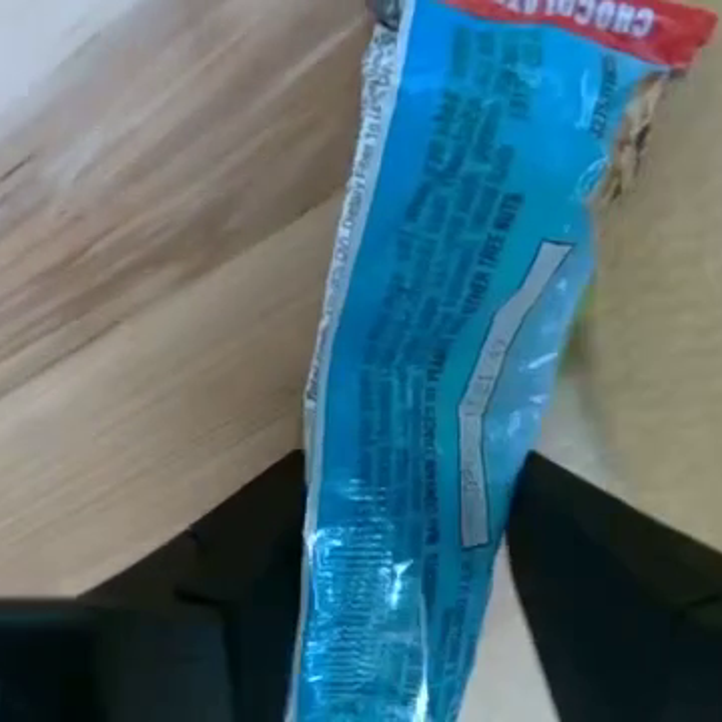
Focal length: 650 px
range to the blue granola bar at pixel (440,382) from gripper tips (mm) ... 34
